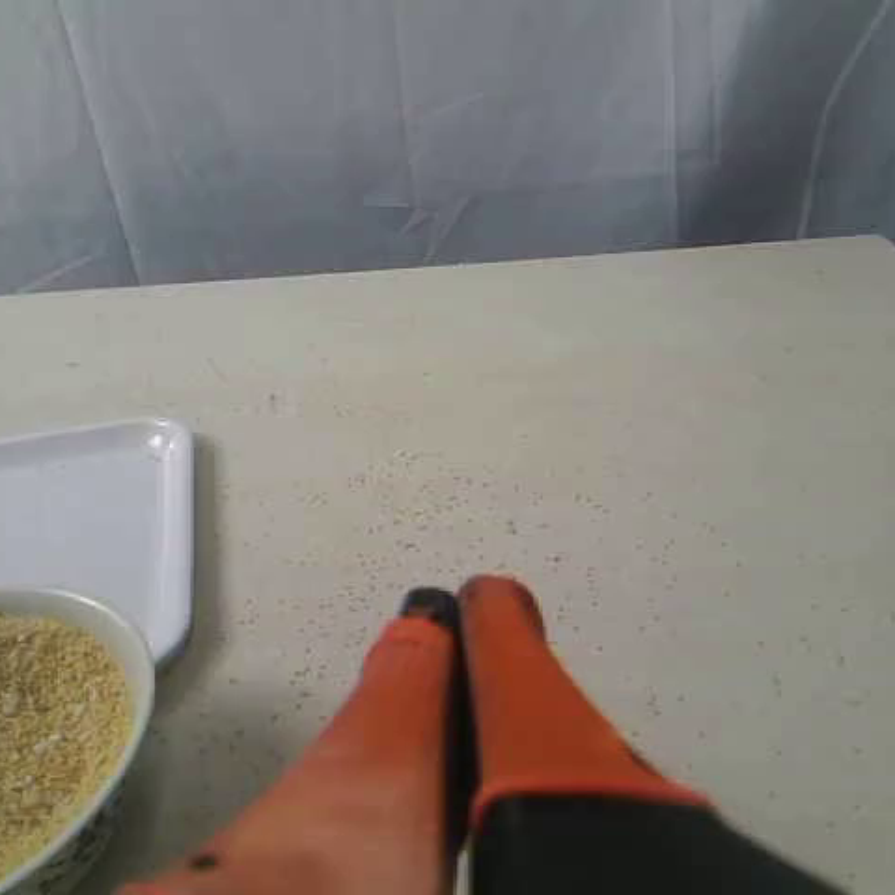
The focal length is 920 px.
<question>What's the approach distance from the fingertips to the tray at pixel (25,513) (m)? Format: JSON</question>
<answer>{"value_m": 0.299}</answer>
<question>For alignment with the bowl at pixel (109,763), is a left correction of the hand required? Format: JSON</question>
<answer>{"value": true}</answer>
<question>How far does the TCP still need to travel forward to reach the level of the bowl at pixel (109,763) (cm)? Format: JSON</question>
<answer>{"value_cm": 11.2}</answer>
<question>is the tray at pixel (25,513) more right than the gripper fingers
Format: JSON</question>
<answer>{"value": false}</answer>
